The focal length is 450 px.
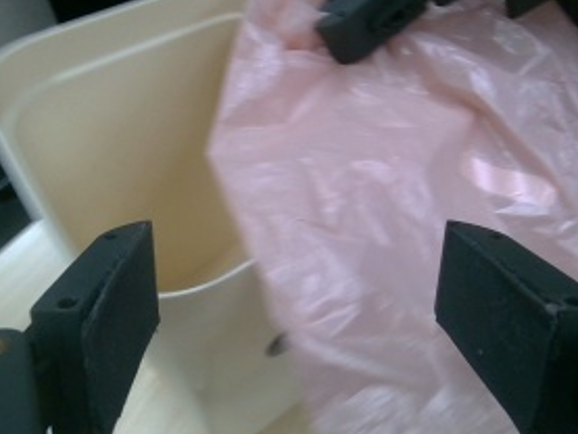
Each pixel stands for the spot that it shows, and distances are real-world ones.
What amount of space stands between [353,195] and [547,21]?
0.374 feet

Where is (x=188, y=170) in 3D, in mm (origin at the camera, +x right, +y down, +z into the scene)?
(-70, -32, 309)

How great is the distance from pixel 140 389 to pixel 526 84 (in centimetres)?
37.0

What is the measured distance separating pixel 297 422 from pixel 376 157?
0.285 meters

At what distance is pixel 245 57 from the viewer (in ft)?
0.608

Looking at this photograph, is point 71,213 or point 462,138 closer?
point 462,138

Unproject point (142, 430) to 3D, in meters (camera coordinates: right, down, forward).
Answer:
(-0.124, 0.182, 0.371)

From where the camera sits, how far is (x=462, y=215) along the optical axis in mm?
180

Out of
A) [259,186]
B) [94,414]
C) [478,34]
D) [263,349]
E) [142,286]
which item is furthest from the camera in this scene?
[263,349]

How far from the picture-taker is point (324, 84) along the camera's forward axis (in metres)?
0.189

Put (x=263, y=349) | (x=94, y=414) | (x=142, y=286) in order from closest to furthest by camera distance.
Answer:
(x=94, y=414)
(x=142, y=286)
(x=263, y=349)

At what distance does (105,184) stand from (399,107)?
0.579 feet

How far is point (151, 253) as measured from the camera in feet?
0.311

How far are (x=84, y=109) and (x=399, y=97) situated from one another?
160 mm

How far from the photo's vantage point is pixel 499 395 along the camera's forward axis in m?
0.083

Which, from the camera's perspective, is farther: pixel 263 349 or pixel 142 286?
pixel 263 349

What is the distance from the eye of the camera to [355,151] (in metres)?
0.180

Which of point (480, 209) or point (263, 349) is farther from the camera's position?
point (263, 349)

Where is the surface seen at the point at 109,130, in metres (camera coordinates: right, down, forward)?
(-0.102, -0.049, 0.249)

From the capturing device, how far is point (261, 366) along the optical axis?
26.4 centimetres

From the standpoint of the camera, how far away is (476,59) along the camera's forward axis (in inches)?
7.42

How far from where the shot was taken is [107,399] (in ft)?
0.232

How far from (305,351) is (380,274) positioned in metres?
0.039
